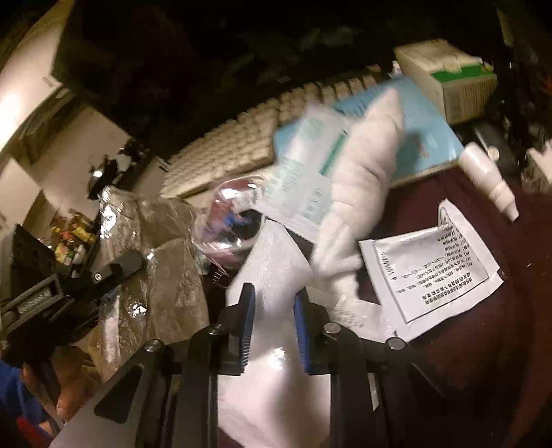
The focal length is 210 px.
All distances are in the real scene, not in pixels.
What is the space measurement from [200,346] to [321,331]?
0.05 meters

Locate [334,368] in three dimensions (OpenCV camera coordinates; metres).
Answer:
(0.021, 0.046, 0.060)

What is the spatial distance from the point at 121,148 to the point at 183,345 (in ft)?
5.23

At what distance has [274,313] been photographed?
0.11m

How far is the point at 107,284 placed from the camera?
0.352 feet

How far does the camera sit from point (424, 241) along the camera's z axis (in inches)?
4.43

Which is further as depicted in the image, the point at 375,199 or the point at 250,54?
the point at 250,54

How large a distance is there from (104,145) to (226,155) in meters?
1.46

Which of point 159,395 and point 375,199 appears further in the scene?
point 375,199

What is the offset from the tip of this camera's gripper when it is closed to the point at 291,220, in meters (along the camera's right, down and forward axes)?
(0.015, -0.046, 0.048)

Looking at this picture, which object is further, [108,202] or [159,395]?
[108,202]

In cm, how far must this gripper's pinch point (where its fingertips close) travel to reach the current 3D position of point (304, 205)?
7.9

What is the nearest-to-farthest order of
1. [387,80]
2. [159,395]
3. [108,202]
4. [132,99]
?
[159,395] → [108,202] → [387,80] → [132,99]

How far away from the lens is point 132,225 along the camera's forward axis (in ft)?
0.47

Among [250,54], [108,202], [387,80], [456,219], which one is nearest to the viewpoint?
[456,219]

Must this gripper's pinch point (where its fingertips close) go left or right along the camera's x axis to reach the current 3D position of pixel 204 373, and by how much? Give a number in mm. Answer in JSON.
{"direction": "left", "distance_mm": 23}

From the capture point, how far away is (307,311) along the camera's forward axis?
95mm

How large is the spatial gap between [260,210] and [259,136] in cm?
14.6

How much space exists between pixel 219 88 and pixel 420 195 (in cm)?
31.6

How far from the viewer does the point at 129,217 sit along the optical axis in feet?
0.47

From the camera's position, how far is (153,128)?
340 mm

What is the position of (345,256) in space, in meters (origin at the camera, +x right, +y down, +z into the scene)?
(0.046, 0.015, 0.130)

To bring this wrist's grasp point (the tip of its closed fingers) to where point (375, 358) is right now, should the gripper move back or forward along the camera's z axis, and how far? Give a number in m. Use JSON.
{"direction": "back", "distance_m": 0.067}

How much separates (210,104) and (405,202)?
32.6cm

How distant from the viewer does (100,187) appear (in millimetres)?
958

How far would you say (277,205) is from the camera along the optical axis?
0.606 ft

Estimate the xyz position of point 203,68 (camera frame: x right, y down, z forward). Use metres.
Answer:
(-0.105, -0.250, 0.243)
